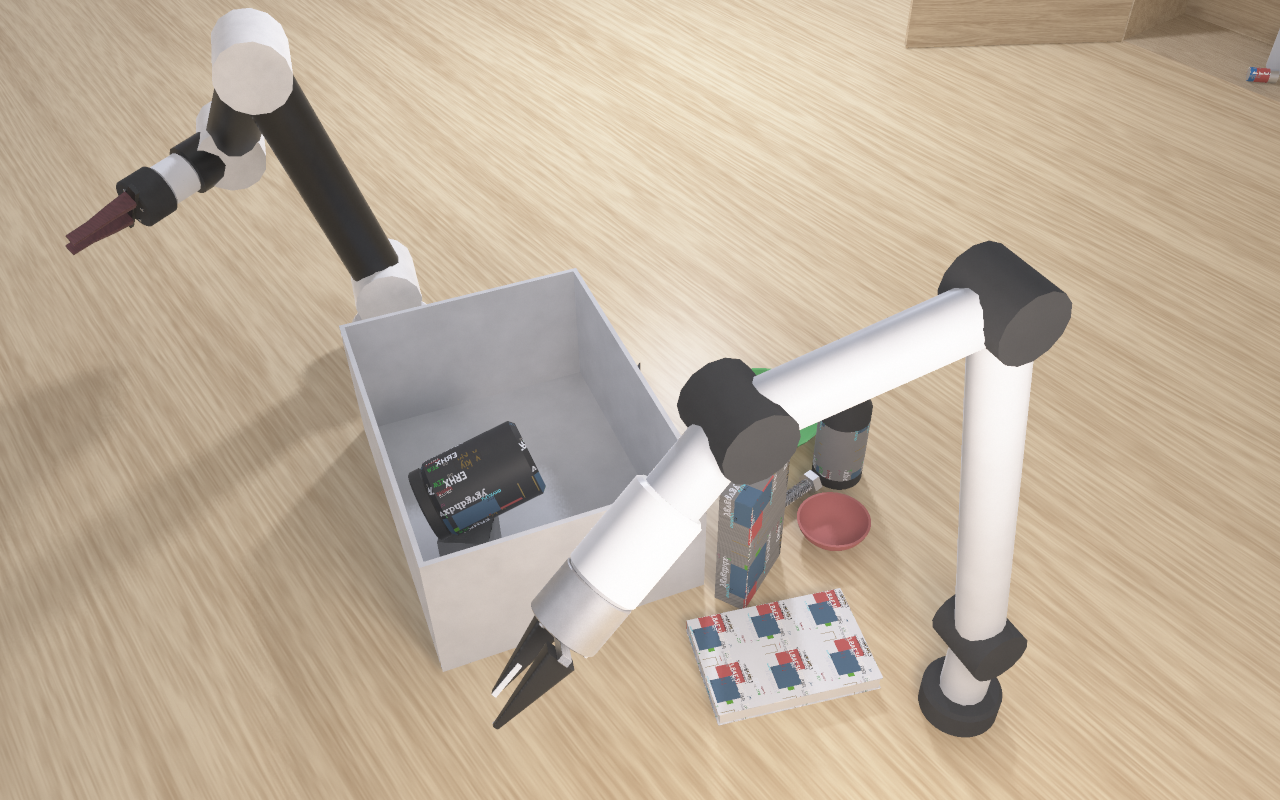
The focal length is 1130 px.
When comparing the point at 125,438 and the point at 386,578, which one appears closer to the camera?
the point at 386,578

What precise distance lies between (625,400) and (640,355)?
222 mm

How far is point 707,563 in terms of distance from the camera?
4.207 ft

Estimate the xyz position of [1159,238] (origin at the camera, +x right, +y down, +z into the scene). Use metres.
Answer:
(0.807, -0.251, 1.749)

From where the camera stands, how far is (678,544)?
74.9cm

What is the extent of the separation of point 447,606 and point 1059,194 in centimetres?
126.4

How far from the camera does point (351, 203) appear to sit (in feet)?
4.621

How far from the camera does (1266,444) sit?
1.411m

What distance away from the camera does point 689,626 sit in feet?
3.920

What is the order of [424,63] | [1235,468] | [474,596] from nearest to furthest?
1. [474,596]
2. [1235,468]
3. [424,63]

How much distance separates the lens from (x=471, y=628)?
3.780 feet

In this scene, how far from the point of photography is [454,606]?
3.675 feet

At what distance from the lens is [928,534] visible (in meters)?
1.310

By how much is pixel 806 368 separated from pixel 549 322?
2.464 feet

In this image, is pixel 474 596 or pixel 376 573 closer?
pixel 474 596

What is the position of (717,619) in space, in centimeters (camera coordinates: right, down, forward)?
(8.3, 23.4, 120.1)

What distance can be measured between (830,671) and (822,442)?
29.0 centimetres
